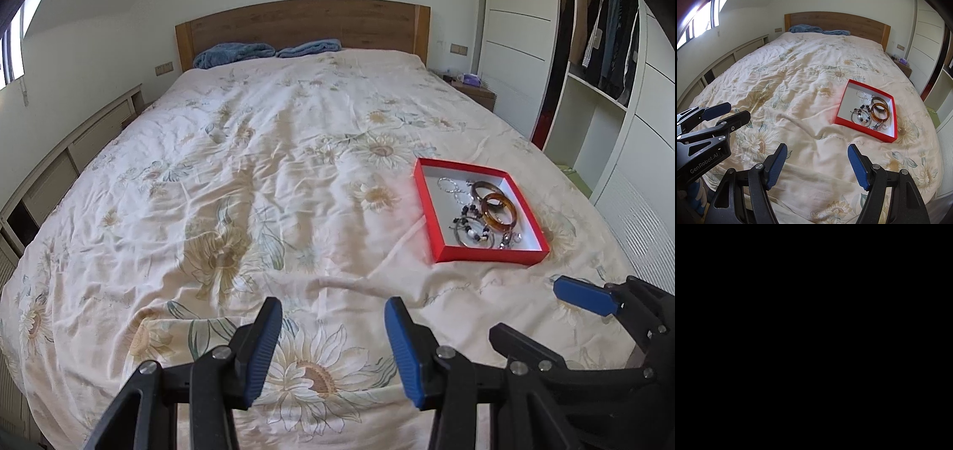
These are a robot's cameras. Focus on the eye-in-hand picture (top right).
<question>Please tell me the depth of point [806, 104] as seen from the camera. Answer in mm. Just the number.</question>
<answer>362</answer>
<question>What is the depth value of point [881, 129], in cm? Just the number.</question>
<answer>30</answer>
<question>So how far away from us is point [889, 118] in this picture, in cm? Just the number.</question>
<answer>33</answer>
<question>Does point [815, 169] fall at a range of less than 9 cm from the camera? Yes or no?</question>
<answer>no</answer>
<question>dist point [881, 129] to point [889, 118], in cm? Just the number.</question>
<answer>7</answer>
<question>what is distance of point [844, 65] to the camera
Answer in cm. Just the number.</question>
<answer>56</answer>
